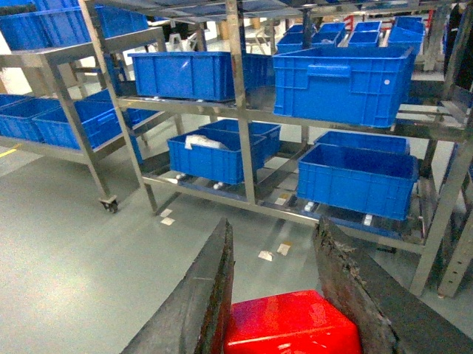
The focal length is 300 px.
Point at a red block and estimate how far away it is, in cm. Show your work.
Location: (292, 324)
Opposite edges: (229, 321), (352, 321)
Size in the image = 352 - 229 = 123 px
Actual size ~ 3.1 cm
Distance = focal length * actual size / size in the image = 300 * 3.1 / 123 = 7.6 cm
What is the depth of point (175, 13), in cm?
144.7
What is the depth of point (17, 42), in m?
1.72
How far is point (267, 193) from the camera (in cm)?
139.7
